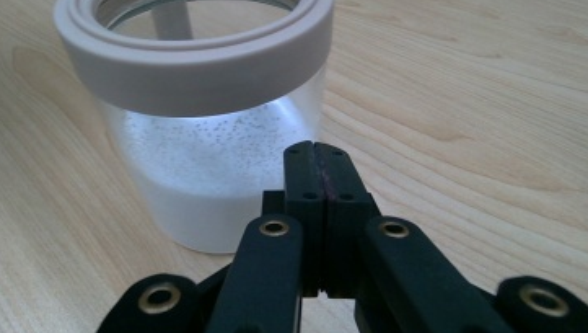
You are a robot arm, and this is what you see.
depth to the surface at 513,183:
17.5cm
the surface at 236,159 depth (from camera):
10.5cm
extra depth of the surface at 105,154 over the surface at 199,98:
9.8cm
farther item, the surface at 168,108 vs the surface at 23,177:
the surface at 23,177
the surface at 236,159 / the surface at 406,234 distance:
5.5cm
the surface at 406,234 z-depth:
7.0cm
